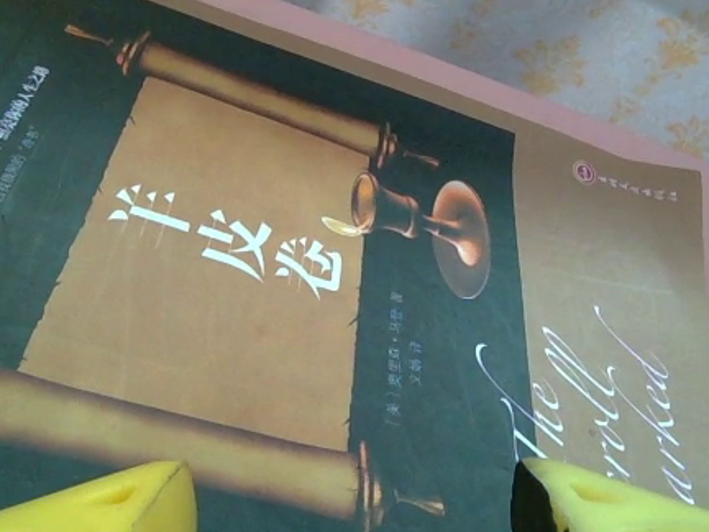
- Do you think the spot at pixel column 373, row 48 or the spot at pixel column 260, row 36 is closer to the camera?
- The spot at pixel column 260, row 36
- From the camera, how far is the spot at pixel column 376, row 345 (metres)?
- 0.147 meters
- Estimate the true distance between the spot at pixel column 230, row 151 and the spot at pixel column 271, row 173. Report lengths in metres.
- 0.012 meters
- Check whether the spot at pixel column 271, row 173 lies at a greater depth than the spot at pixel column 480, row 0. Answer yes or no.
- No
